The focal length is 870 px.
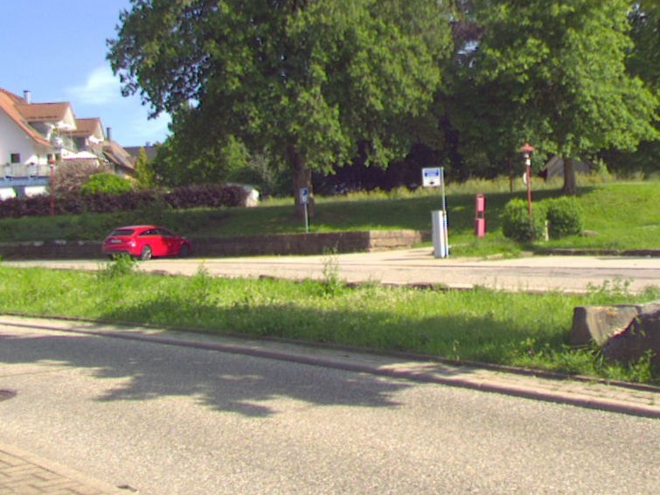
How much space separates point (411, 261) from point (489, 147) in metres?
12.0

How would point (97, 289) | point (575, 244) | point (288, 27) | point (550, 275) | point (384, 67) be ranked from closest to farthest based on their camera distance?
point (97, 289) → point (550, 275) → point (575, 244) → point (384, 67) → point (288, 27)

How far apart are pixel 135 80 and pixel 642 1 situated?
33.7 m

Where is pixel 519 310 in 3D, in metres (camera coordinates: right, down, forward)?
(2.24, 0.72, 10.20)

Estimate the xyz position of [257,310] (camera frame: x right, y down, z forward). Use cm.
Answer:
(-93, 80, 1151)

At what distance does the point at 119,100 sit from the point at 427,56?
49.8ft

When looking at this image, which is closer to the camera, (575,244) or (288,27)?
(575,244)

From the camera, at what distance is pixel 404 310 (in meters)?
10.8

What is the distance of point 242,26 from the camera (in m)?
37.6

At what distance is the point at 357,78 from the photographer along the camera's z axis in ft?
117

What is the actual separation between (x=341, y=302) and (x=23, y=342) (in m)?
4.04

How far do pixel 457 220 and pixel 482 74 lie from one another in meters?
6.85

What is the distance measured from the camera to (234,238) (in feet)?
134

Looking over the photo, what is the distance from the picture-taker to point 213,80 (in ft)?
137

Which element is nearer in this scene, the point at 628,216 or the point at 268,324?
the point at 268,324

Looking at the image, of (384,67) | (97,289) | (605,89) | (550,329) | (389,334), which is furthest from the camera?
(605,89)

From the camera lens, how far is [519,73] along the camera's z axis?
36.3 metres

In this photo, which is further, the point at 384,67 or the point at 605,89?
the point at 605,89

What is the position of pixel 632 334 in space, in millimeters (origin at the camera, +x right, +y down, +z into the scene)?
(2480, 691, 7050)

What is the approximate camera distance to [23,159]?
265 feet

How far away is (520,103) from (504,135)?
1.79 metres

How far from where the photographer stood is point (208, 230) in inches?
1706

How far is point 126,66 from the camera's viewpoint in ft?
143
